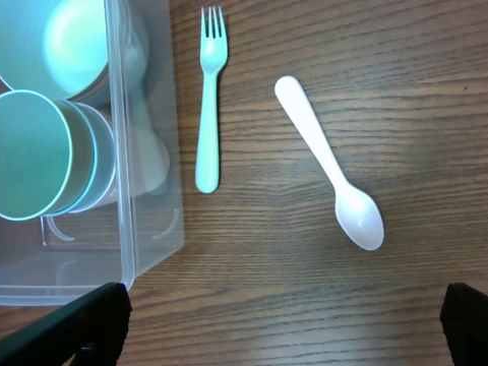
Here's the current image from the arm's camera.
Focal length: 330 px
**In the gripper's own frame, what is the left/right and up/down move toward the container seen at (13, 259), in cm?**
left 28.7 and down 15.0

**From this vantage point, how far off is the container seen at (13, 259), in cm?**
34.9

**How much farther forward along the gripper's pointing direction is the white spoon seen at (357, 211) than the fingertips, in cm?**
16.1

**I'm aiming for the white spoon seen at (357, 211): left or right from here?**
right

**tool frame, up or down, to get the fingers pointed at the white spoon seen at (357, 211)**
down

